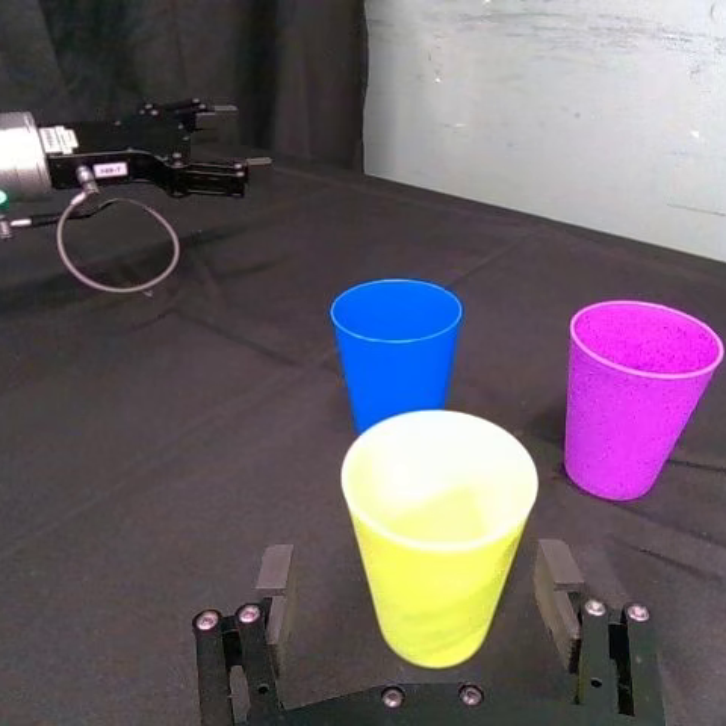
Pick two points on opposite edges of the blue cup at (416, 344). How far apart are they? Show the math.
Real size ~ 5.7 cm
Opposite edges: (341, 361), (458, 336)
Size in the image = sqrt((458 - 341)**2 + (361 - 336)**2) = 120 px
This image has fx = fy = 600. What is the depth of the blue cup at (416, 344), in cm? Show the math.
Distance from the camera = focal length * real size / size in the image = 600 * 5.7 / 120 = 28.5 cm
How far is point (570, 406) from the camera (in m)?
0.282
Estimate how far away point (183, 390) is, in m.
0.378
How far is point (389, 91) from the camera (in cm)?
101.0
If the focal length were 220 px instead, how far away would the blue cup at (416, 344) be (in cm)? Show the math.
Distance from the camera = focal length * real size / size in the image = 220 * 5.7 / 120 = 10.4 cm
